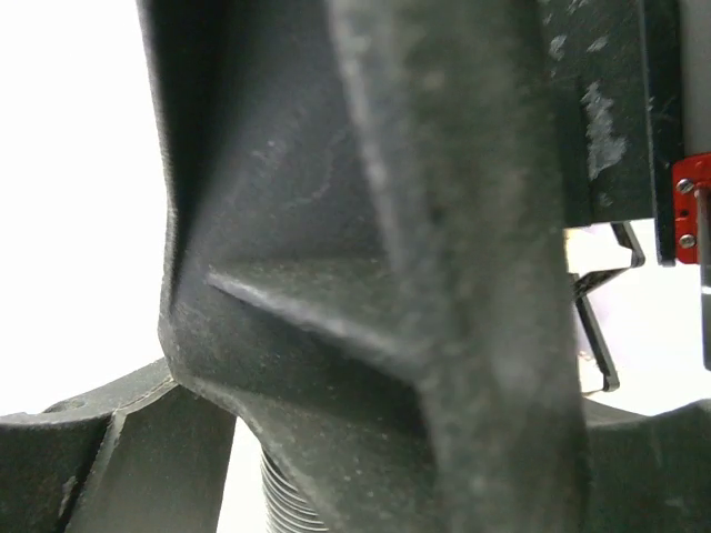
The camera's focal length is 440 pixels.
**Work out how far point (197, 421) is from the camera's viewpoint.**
9.9 cm

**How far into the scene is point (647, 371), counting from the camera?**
73.0 cm

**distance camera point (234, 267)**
6.4 cm

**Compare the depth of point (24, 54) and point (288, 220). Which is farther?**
Point (24, 54)

